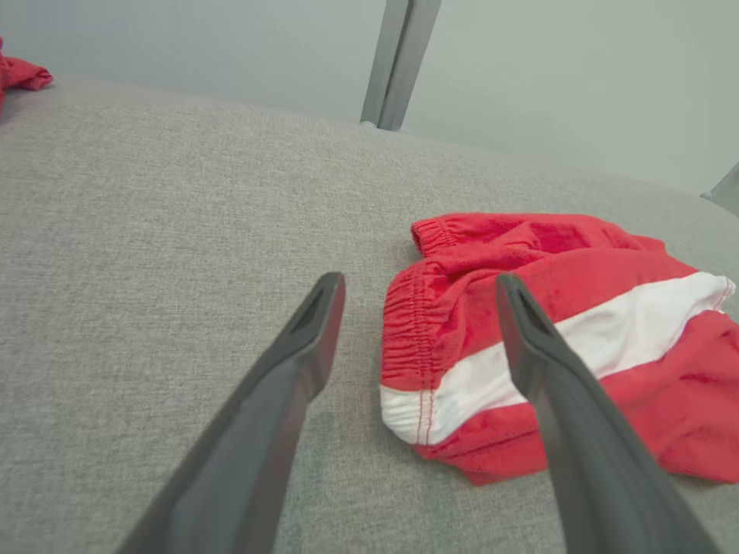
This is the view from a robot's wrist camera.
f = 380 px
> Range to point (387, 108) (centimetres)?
Around 64.1 cm
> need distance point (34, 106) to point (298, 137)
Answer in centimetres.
Around 17.2 cm
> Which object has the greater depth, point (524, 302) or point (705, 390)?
Point (705, 390)
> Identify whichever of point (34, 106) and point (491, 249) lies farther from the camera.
Point (34, 106)
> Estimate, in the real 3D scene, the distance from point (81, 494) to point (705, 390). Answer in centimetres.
Around 27.7 cm
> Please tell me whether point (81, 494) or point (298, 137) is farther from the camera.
Point (298, 137)
